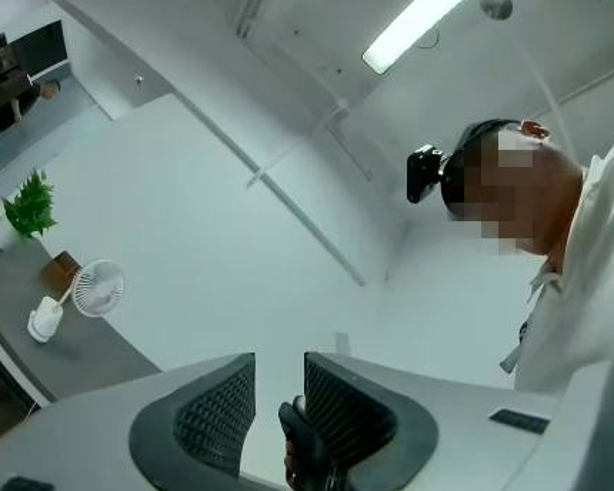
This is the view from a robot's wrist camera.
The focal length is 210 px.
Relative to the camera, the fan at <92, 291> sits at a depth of 35.8 cm.
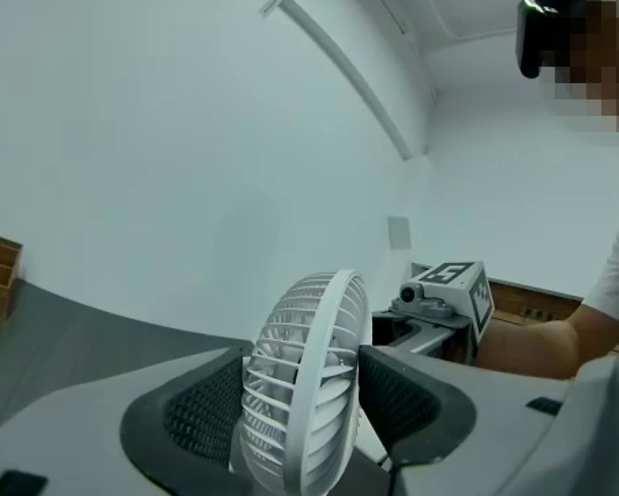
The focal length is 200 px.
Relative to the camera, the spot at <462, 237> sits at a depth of 112.9 cm.
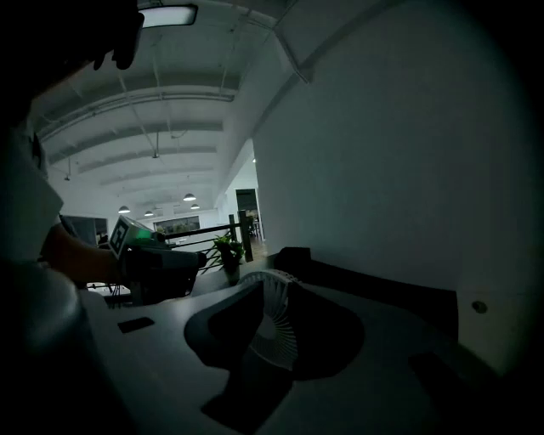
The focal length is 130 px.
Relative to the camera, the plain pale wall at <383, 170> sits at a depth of 42.6 cm.
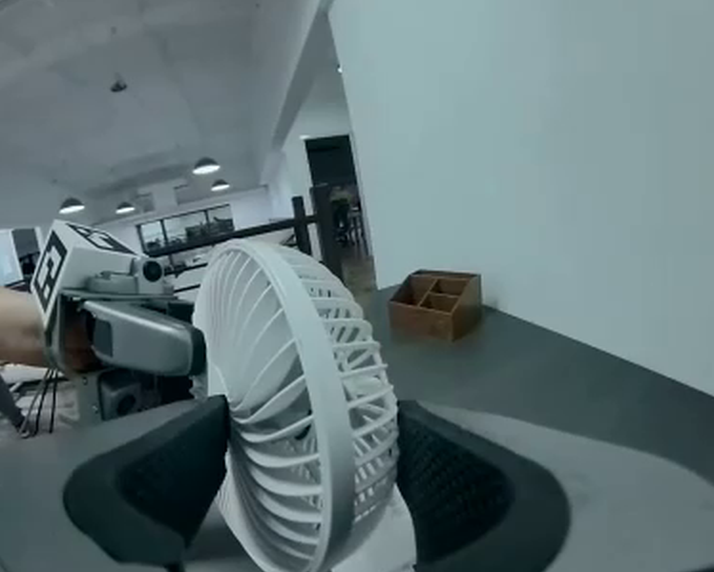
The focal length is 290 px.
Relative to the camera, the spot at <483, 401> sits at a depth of 48.0 cm.
